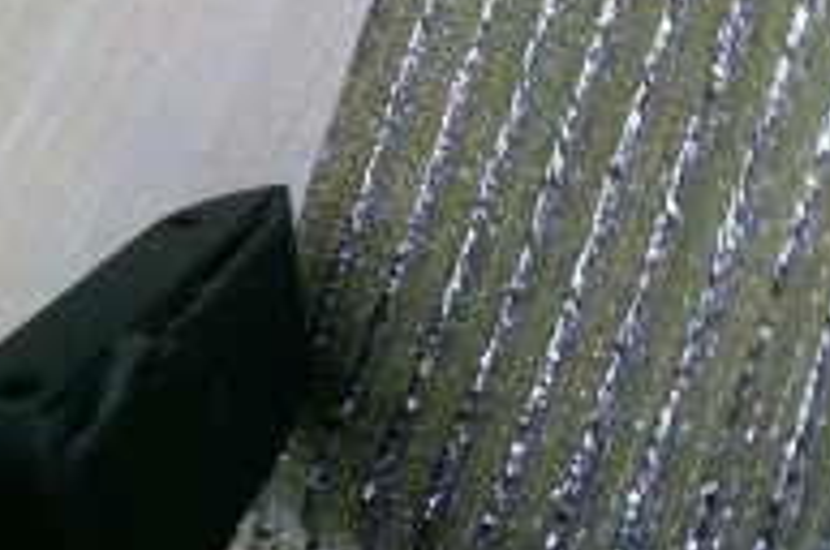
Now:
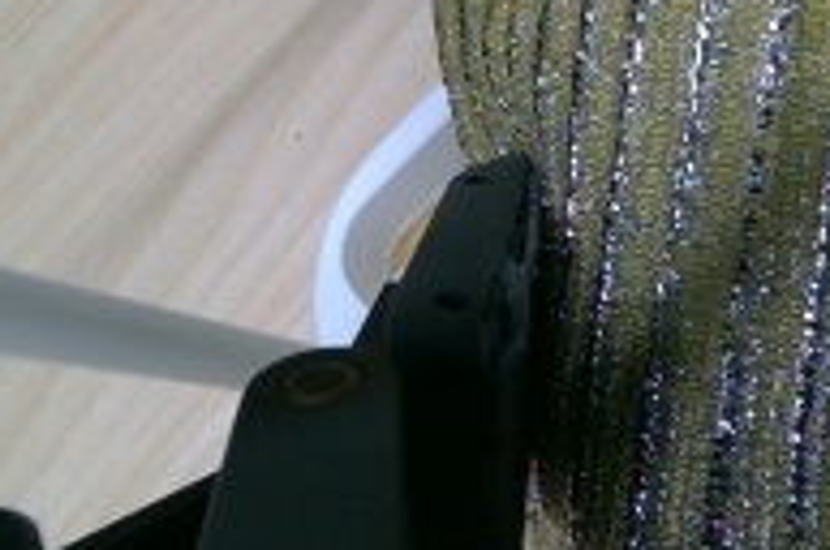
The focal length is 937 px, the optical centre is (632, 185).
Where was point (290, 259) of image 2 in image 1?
out of view
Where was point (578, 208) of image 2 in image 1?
moved
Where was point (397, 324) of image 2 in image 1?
on the gripper
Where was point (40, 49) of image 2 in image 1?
out of view
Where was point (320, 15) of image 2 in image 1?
out of view
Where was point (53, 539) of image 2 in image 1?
out of view
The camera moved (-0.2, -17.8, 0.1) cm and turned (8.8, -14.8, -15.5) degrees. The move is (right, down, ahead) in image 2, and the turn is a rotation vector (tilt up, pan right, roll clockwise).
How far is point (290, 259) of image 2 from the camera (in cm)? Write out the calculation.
Match in image 1: out of view, so can't triangulate
Depth ≈ 18.9 cm
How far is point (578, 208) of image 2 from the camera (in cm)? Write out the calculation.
Match in image 1: it moved, so can't triangulate
Depth ≈ 8.7 cm
